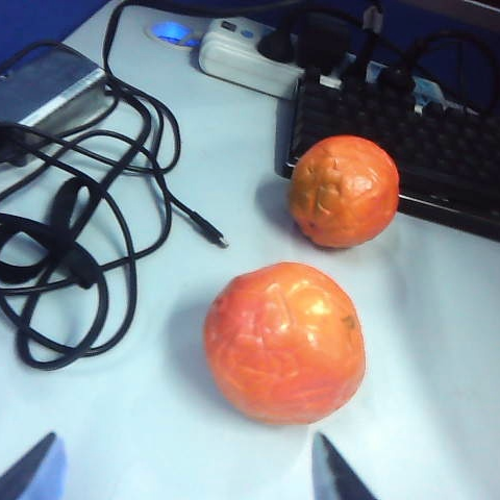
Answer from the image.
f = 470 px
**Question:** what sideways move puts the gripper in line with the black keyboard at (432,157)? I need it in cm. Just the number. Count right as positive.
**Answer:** 17.7

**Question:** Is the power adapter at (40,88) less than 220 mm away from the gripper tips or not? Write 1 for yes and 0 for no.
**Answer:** 0

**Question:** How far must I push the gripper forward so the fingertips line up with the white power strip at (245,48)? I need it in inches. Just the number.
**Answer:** 17.4

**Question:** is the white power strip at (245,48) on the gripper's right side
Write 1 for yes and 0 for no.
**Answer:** 1

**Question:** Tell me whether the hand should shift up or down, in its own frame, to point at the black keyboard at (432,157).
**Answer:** down

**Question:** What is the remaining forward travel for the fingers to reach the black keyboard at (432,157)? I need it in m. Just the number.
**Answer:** 0.328

